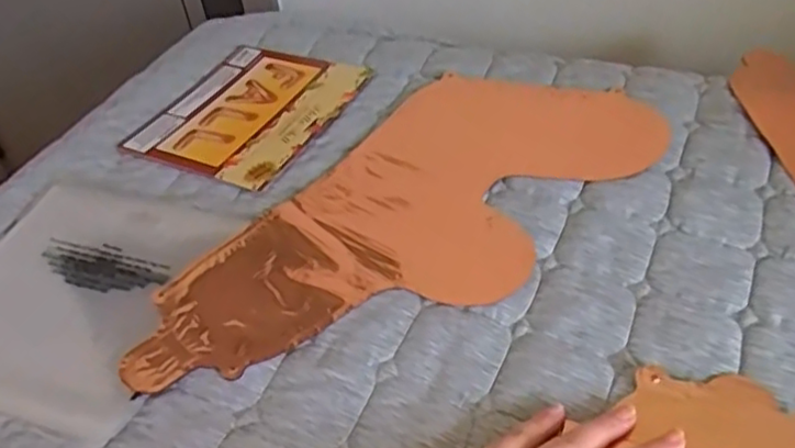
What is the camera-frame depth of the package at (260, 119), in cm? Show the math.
Opposite edges: (119, 146), (370, 73)
Real size across the line of sight ≈ 25.6 cm
Size in pixels = √((370 − 119)² + (146 − 73)²) = 261 px
Focal length ≈ 700 px
Depth = focal length × real size ÷ size in pixels = 700 × 25.6 ÷ 261 = 68.7 cm
